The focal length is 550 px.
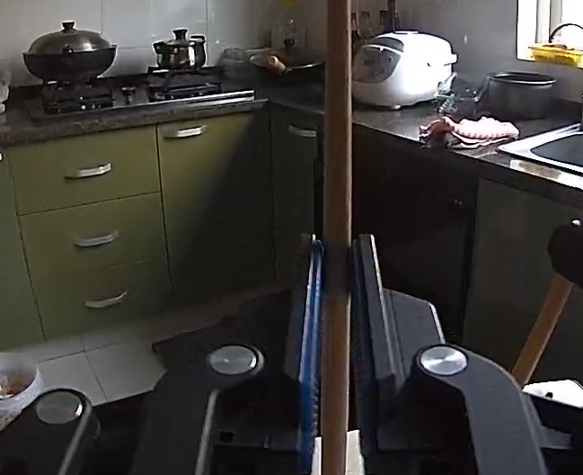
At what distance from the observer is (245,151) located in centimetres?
181.4

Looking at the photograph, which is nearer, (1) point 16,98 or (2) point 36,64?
(2) point 36,64

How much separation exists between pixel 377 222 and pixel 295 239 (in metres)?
0.471

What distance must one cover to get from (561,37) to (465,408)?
5.673ft

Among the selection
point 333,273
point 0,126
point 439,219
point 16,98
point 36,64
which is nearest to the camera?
point 333,273

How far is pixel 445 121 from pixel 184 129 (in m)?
0.857

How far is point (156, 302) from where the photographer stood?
1.871 m

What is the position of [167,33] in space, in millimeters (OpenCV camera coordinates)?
(-506, -791, 2059)

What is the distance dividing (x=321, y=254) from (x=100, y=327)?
1.818 meters

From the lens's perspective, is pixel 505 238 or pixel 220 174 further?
pixel 220 174

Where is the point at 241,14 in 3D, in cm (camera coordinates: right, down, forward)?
(-22.3, -92.9, 219.9)

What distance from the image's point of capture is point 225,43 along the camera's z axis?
220.4 cm

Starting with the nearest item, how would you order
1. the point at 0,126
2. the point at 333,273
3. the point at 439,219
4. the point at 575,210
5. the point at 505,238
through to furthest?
the point at 333,273
the point at 575,210
the point at 505,238
the point at 439,219
the point at 0,126

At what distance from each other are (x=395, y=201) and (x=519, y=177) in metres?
0.395

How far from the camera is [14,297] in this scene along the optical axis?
1590mm

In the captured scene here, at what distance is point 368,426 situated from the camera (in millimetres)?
79

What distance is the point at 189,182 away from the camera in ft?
5.758

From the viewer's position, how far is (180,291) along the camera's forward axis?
1.900m

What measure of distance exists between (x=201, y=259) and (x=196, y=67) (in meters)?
0.676

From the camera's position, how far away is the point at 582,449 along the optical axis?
7.0cm

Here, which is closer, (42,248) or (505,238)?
(505,238)

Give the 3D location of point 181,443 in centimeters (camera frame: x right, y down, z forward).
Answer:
(-1.5, 2.8, 7.0)

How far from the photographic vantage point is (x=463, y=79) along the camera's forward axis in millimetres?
1613
